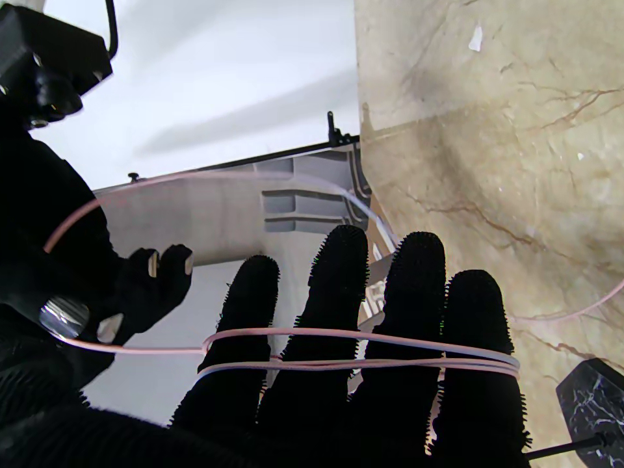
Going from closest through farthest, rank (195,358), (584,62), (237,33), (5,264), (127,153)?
(5,264) < (584,62) < (195,358) < (237,33) < (127,153)

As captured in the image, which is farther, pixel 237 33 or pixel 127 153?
pixel 127 153

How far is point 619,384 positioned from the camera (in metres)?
0.230

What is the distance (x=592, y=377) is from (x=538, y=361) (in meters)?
0.084

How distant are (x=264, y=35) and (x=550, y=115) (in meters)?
1.354

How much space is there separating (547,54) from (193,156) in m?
1.617

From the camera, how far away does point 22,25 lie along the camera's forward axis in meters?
0.126

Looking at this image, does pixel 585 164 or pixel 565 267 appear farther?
pixel 565 267

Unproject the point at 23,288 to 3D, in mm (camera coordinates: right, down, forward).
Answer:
(-110, 21, 127)

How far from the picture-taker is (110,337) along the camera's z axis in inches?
5.93

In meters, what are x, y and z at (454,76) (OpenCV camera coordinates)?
(0.143, -0.159, 0.375)

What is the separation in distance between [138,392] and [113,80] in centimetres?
132.7

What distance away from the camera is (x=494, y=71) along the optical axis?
1.016 feet

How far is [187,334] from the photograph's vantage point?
0.643 meters

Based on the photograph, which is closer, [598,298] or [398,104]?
[598,298]

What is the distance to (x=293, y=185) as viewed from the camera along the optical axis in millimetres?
953

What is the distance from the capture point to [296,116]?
161.1 cm

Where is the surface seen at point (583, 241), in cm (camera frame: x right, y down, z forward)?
(18.3, 0.5, 25.1)

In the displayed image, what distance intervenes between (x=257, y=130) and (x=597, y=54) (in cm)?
152.5

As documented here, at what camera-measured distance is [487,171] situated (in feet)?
1.154

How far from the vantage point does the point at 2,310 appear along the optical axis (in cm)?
14.7

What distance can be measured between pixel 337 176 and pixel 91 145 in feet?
4.135

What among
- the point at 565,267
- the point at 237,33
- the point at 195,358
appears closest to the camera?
the point at 565,267
